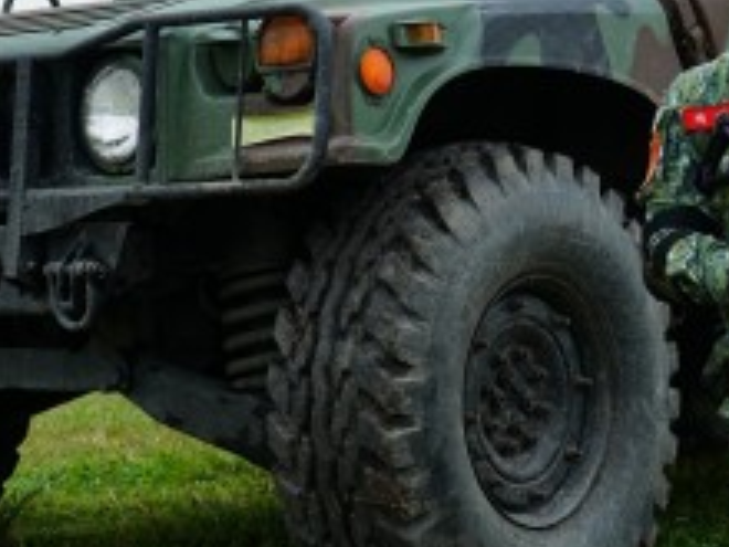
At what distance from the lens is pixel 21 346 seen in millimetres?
4766

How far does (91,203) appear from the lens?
421 centimetres

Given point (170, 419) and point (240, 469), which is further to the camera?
point (240, 469)

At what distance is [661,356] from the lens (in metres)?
4.59

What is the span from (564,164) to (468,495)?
761 mm

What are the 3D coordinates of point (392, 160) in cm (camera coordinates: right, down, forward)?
(5, -21, 406)

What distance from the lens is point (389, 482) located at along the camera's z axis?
13.2 feet

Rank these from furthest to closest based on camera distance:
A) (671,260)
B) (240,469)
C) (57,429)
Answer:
(57,429) > (240,469) > (671,260)

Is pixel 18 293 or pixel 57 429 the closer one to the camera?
pixel 18 293

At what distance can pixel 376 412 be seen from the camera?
13.2ft

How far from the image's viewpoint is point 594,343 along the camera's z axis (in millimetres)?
4538

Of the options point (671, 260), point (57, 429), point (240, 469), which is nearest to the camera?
point (671, 260)

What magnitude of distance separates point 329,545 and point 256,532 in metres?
1.62

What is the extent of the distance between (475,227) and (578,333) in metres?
0.46

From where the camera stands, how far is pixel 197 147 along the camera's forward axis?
420 cm

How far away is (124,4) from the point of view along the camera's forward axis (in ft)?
16.3

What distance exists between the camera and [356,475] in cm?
406

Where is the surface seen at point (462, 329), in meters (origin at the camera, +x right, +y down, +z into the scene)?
(0.18, 0.11, 4.13)

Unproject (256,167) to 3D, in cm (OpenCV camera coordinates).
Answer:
(-20, -19, 406)

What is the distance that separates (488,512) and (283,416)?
1.43ft

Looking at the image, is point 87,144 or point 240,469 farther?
point 240,469

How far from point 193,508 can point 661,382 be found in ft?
7.07

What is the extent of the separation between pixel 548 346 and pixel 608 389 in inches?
7.1
